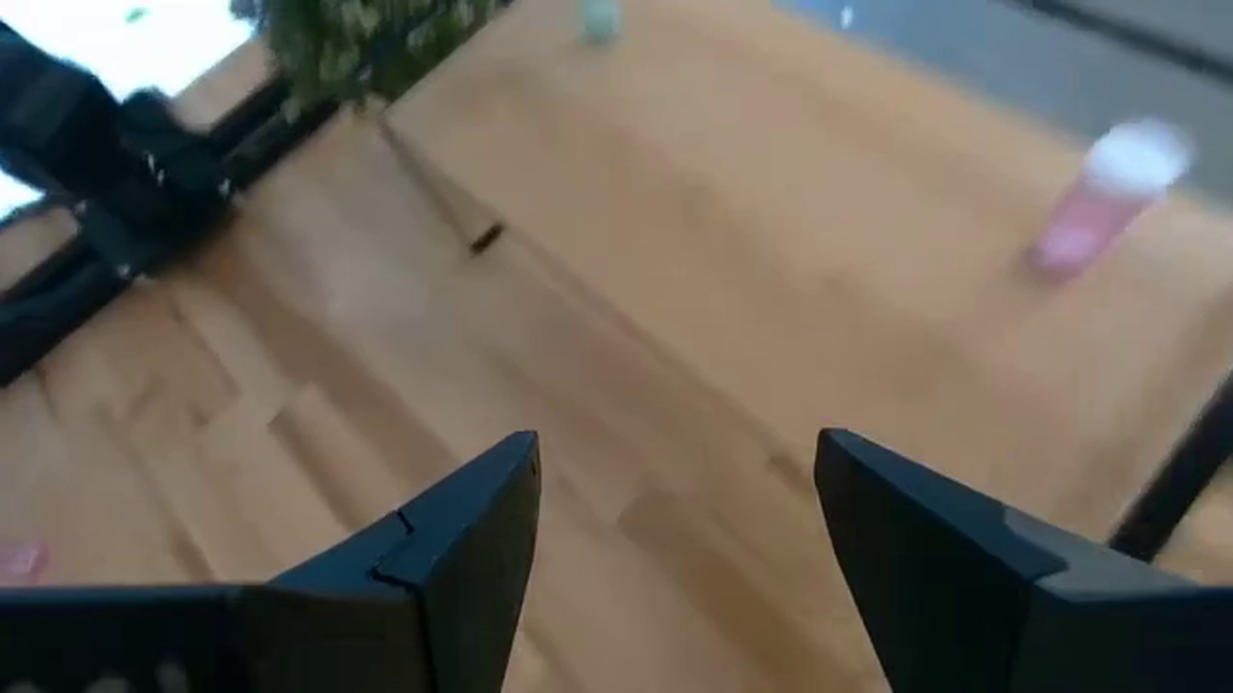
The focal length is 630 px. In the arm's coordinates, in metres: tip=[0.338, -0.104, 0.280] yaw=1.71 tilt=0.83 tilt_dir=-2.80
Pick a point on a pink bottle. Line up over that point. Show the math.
Pink bottle: pixel (1137, 164)
Going straight down, the gripper lands at: (757, 589)
Gap right in the picture ≈ 0.141 m
Gap up in the picture ≈ 0.112 m
Picture right, in the arm's axes = (cos(yaw), sin(yaw)) = (cos(1.71), sin(1.71)) = (-0.139, 0.990)
Picture up, in the arm's axes = (-sin(yaw), cos(yaw)) = (-0.990, -0.139)
Move = gap right * picture right + gap up * picture up = 0.141 * (-0.139, 0.990) + 0.112 * (-0.990, -0.139) = (-0.130, 0.124) m
Target = tip + move = (0.338, -0.104) + (-0.130, 0.124) = (0.208, 0.020) m
Length of the move = sqrt((-0.130)^2 + 0.124^2) = 0.180 m
Lined up already (within 0.02 m)? 0.180 >= 0.02, so no
